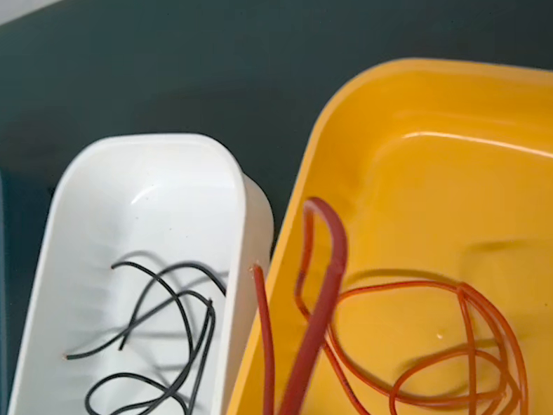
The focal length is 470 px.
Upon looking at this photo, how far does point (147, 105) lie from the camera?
0.411 meters

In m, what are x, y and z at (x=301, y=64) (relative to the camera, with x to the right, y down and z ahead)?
(0.019, -0.100, 0.349)

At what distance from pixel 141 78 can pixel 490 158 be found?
0.298 meters

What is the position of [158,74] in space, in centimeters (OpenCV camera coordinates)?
(-10.4, -11.1, 41.4)

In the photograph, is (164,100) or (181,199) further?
(164,100)

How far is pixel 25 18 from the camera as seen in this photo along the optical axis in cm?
52.7

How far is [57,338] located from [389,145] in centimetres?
26.5

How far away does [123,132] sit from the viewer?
418 mm

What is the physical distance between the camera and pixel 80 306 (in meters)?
0.358

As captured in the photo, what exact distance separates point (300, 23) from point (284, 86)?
0.048 meters

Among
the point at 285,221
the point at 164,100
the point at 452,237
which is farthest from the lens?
the point at 164,100

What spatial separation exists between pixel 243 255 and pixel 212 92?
0.533 ft

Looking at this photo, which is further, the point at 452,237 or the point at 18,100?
the point at 18,100

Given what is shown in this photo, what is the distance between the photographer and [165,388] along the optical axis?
13.27 inches

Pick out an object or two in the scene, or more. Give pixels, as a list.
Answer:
- red cable (317, 310)

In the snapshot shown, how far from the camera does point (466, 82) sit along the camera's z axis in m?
0.234

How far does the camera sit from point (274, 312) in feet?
0.834

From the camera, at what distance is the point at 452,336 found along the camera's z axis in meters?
0.266
